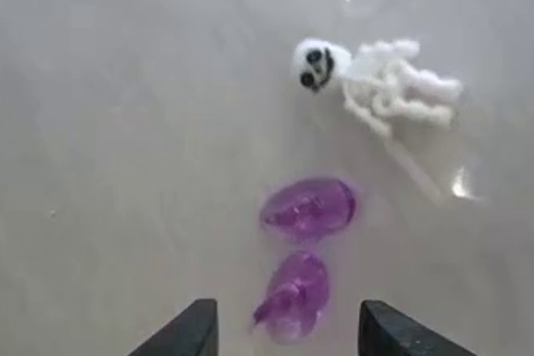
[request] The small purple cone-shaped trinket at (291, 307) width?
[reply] Approximately 1.4 centimetres
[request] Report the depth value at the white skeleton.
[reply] Approximately 10.6 centimetres
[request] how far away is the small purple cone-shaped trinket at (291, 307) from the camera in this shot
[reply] Approximately 12.9 centimetres
